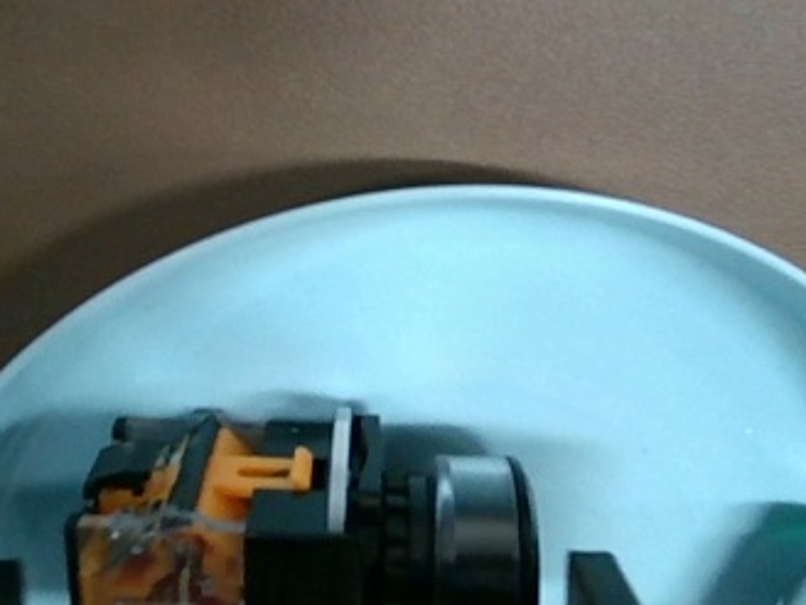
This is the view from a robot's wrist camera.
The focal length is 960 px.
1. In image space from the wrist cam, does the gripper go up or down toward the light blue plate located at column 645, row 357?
Up
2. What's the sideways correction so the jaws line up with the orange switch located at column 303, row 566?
Right by 0.3 cm
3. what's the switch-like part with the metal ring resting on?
It's resting on the round plate.
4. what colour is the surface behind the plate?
The surface behind the plate is brown.
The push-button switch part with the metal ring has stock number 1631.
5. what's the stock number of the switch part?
The switch part's stock number is 1631.
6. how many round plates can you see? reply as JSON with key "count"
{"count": 1}
